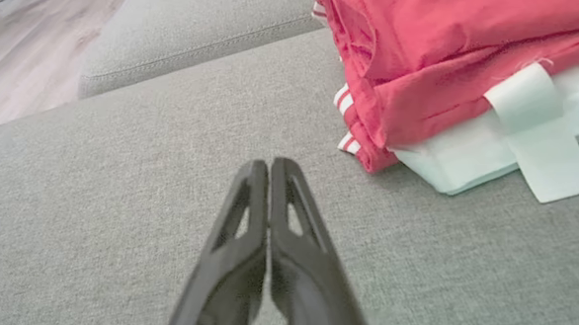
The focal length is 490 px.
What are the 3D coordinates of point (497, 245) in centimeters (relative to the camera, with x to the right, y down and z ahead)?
(8.0, 3.2, 19.3)

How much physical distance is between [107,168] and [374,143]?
17.2 centimetres

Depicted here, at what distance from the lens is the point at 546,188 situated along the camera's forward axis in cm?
20.6

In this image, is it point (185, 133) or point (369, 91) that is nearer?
point (369, 91)

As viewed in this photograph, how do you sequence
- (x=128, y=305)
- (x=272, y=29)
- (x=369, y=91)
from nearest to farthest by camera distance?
(x=128, y=305) → (x=369, y=91) → (x=272, y=29)

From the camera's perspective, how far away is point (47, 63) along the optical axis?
1.85m

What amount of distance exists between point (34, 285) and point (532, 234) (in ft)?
0.73

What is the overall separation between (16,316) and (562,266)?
0.23 metres

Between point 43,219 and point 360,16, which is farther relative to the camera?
point 43,219

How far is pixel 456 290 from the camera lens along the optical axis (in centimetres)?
18.2

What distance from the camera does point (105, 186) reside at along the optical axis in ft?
0.93

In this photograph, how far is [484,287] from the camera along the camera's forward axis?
181mm

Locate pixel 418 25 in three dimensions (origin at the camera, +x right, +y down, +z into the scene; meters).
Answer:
(0.063, -0.068, 0.238)

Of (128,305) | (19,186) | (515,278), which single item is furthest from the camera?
(19,186)

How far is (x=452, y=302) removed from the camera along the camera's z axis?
0.588ft

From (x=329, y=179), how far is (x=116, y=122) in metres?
0.19

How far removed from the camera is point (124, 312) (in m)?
0.21

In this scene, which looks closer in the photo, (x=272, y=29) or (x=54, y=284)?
(x=54, y=284)

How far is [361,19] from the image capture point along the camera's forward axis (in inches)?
9.69

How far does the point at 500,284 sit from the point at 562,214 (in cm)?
4.3

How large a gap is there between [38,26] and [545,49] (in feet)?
8.88

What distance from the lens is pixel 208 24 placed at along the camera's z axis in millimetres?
609

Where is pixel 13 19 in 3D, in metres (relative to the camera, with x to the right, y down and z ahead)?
(-1.627, -0.843, 2.726)
